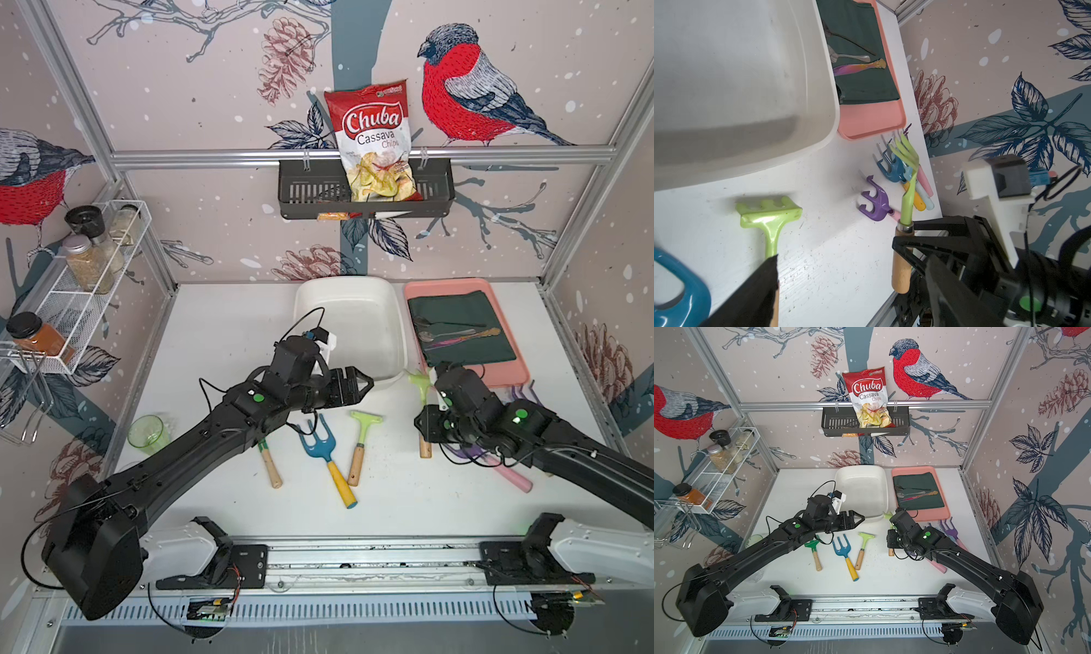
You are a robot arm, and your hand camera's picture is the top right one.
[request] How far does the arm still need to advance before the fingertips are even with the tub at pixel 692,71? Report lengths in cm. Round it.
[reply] 17 cm.
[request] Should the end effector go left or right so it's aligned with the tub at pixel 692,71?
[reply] Left.
